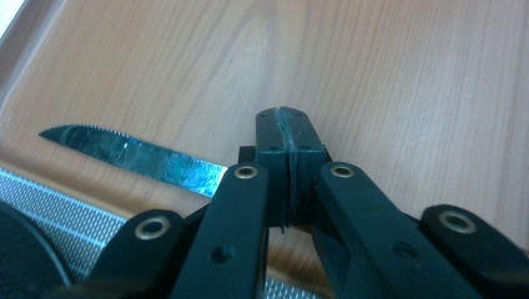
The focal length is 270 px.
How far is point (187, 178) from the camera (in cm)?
11.4
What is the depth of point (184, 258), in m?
0.060
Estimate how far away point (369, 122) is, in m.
0.107
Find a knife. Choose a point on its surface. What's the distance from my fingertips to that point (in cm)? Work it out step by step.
Where the fingertips would meet: at (276, 138), depth ≈ 10.8 cm
Knife: at (152, 161), depth ≈ 12.0 cm
Forward = object depth − fingertip depth = 12.0 − 10.8 = 1.2 cm
Right of the fingertips ≈ -5.4 cm
Down from the fingertips ≈ 1.0 cm
Straight-line distance = √(forward² + right² + down²) = √(1.2² + (-5.4)² + 1.0²) = 5.6 cm
